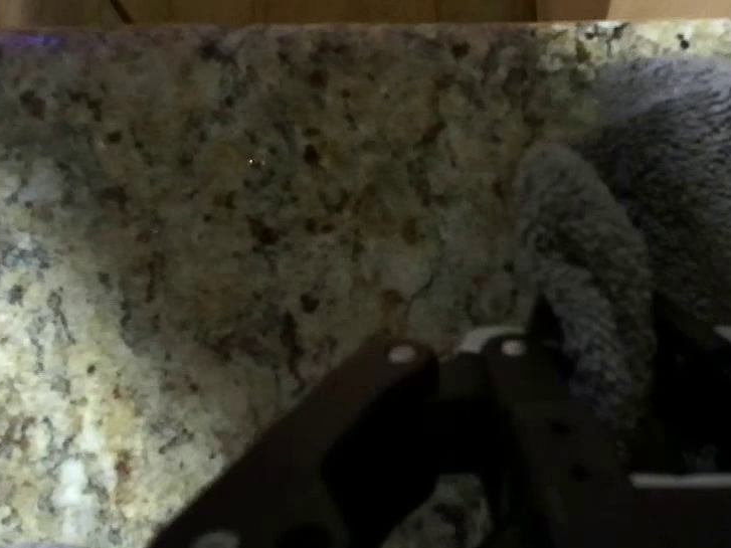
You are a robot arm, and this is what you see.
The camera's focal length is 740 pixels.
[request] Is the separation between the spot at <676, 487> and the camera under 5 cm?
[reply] Nope
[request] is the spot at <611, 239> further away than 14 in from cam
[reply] Nope
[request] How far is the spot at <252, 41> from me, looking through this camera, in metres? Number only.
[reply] 0.224
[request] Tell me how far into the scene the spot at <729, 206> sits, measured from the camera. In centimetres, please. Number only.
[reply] 17.0
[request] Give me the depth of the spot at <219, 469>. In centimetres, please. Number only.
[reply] 20.3
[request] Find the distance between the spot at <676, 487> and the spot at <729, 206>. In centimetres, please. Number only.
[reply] 10.1
